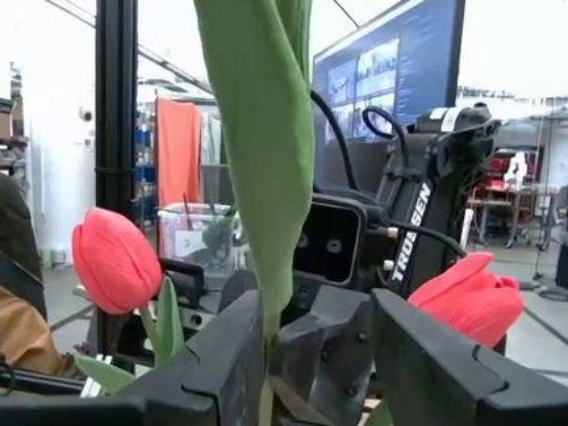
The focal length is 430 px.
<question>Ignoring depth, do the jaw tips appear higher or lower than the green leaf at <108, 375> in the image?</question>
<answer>The jaw tips are higher in the image.</answer>
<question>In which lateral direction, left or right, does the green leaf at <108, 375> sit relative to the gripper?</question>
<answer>The green leaf at <108, 375> lies to the gripper's left.</answer>
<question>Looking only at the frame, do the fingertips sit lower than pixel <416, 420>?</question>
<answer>No.</answer>
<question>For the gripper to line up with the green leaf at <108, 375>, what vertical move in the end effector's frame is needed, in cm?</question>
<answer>Relative to where the jaws point in the wrist view, the green leaf at <108, 375> is 6.4 cm down.</answer>
